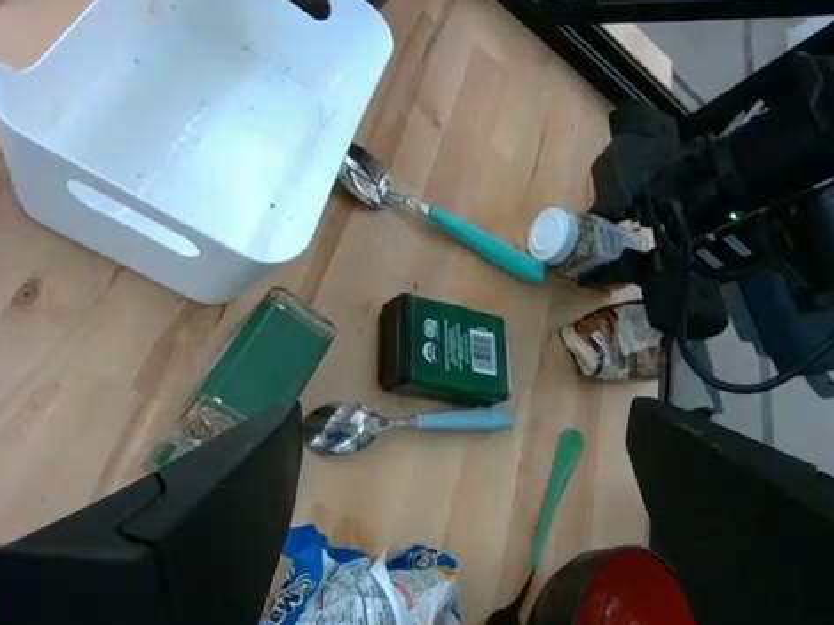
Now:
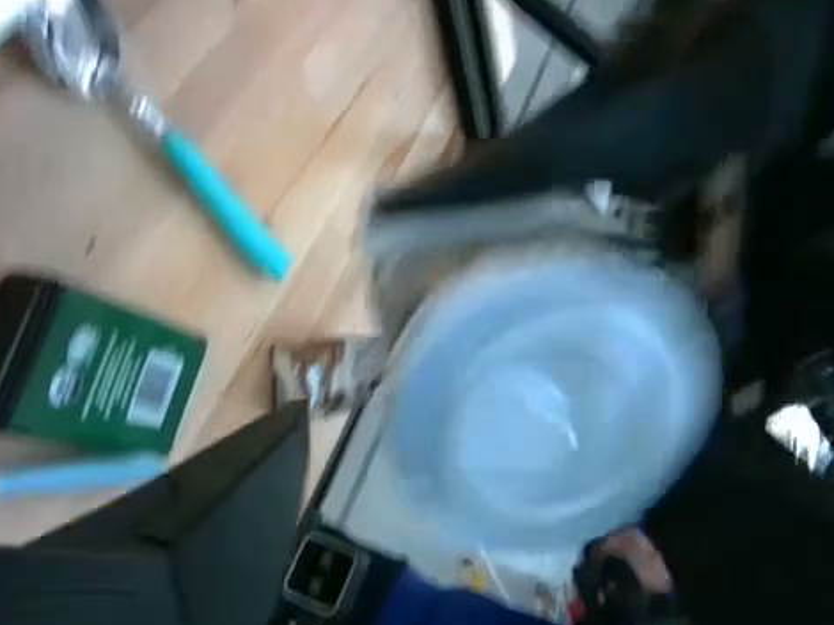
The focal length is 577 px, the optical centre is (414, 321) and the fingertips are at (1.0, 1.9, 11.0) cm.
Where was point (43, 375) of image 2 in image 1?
[417, 346]
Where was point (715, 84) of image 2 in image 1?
out of view
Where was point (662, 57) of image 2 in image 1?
out of view
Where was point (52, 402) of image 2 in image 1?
[427, 360]
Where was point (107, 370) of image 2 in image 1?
[450, 341]
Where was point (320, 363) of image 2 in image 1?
[601, 329]
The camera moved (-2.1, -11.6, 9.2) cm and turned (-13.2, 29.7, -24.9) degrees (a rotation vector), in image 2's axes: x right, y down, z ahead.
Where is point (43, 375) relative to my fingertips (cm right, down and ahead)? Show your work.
Same point in image 1: (417, 346)
Lens distortion: small
With the camera's turn undone = (417, 346) rotated by (13.2, -29.7, 24.9) degrees = (114, 132)
Disparity in y = 132 − 375 = -243 px
Pixels from centre = 132 − 321 = -189 px
Depth = (focal length × move down − pixels from centre × move ahead) / disparity = (577 × (-11.6) − (-189) × 9.2) / (-243) = (-6693.2 − (-1738.8)) / (-243) = -4954.4 / (-243) = 20.4 cm
Right of the camera ≈ -13.3 cm
Down from the camera ≈ 1.9 cm
From the fingertips = (right, down, depth) − fingertips = (-13.3, 1.9, 20.4) − (1.0, 1.9, 11.0) = (-14.3, 0.0, 9.4) cm
Would the fingertips close on that exact spot? no
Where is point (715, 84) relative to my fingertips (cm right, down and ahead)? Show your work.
Same point in image 1: out of view, so can't triangulate
Depth by eye ≈ 10.2 cm
Right of the camera = (x − centre x) × depth / focal length = (715 − 414) × 10.2 / 577 = 5.3 cm
Down from the camera = (y − centre y) × depth / focal length = (84 − 321) × 10.2 / 577 = -4.2 cm
From the fingertips = (right, down, depth) − fingertips = (5.3, -4.2, 10.2) − (1.0, 1.9, 11.0) = (4.3, -6.1, -0.8) cm
Would the fingertips close on that exact spot? no
